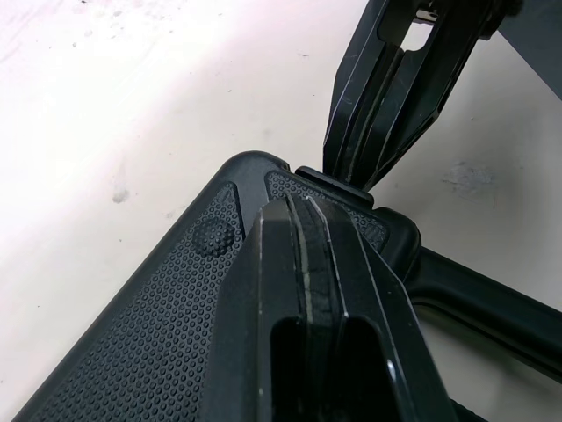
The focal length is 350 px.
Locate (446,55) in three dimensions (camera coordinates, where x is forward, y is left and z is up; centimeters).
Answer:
(10.3, -5.0, 4.7)

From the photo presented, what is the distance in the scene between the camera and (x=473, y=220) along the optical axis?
0.469 ft

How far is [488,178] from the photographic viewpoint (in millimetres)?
153

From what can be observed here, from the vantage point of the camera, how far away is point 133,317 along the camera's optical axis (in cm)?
8.8

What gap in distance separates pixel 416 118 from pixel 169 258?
8.3cm

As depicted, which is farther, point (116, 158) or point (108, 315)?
point (116, 158)

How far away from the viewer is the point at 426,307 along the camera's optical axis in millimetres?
114

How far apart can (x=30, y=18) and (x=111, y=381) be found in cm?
37.8

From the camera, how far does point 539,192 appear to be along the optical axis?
146 millimetres

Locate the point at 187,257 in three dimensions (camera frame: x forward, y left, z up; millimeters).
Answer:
(95, 26, -13)

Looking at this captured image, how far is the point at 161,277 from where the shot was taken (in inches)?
3.66

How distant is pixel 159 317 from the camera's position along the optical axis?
87 mm

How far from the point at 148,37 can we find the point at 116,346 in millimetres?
252

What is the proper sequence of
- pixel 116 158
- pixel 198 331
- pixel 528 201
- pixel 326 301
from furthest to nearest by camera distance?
pixel 116 158, pixel 528 201, pixel 198 331, pixel 326 301

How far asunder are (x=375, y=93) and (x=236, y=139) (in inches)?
3.80

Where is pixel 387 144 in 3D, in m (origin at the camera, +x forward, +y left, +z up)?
(0.107, -0.033, 0.021)

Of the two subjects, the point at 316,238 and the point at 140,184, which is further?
the point at 140,184

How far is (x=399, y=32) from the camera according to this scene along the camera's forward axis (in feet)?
0.36

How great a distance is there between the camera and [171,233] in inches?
4.05

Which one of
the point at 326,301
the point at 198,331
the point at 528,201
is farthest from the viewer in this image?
the point at 528,201

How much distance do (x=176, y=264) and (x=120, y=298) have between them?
0.057 ft

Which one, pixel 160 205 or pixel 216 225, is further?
pixel 160 205

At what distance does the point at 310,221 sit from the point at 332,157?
0.04 meters
